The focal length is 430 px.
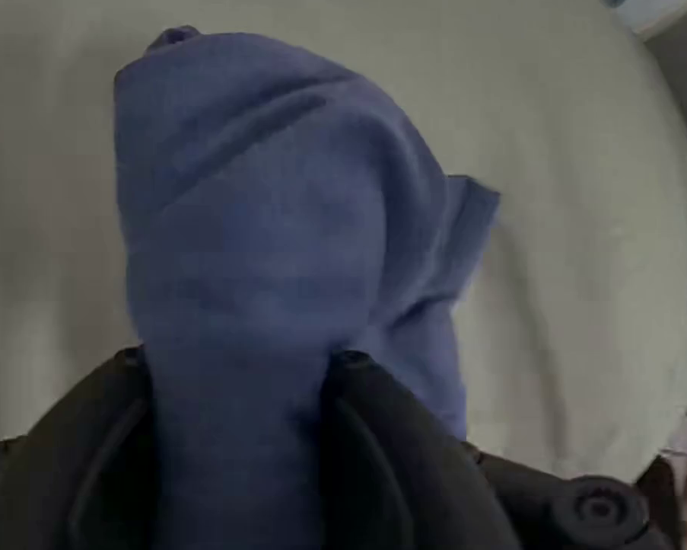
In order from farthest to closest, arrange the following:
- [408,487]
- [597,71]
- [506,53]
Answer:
[597,71], [506,53], [408,487]

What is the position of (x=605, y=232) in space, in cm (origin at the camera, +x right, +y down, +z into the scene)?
(31.2, -2.9, 46.2)

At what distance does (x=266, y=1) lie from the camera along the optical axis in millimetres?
207

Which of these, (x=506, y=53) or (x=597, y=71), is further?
(x=597, y=71)

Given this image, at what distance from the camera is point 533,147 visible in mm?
370

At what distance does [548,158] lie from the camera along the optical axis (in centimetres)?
38.9

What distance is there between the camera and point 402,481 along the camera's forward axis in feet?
0.237

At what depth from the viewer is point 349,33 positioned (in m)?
0.244

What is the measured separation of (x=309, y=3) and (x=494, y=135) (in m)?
0.184

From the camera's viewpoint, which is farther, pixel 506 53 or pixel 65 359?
pixel 506 53

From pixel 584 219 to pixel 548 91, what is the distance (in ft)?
0.483

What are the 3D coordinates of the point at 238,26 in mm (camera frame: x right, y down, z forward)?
(-52, -128, 192)

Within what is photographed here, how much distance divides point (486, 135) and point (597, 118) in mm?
361

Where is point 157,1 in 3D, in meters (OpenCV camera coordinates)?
(-0.087, -0.130, 0.165)

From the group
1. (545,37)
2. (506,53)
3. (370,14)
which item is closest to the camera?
(370,14)

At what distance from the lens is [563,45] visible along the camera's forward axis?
1.738 feet

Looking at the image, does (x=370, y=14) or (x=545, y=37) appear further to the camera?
(x=545, y=37)

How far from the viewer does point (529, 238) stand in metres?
0.332

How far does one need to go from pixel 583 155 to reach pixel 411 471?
502mm

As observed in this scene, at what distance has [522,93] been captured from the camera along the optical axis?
0.383 meters

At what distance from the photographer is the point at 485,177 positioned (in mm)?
306

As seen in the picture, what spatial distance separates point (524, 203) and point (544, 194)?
44 millimetres

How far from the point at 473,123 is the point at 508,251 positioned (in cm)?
10.0
